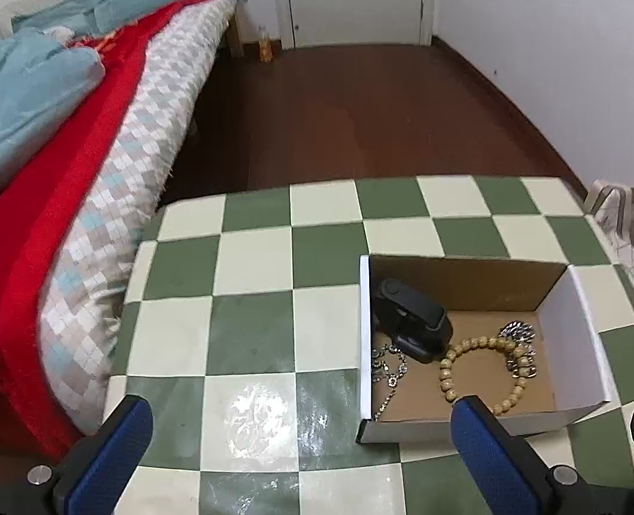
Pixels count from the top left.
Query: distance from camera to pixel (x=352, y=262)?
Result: Roughly 13.3 inches.
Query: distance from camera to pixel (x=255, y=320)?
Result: Roughly 11.9 inches.
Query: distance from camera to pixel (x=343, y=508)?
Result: Roughly 8.1 inches.
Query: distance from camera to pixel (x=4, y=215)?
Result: Roughly 13.9 inches.
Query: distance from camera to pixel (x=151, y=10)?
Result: Roughly 46.8 inches.
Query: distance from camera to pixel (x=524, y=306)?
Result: Roughly 11.2 inches.
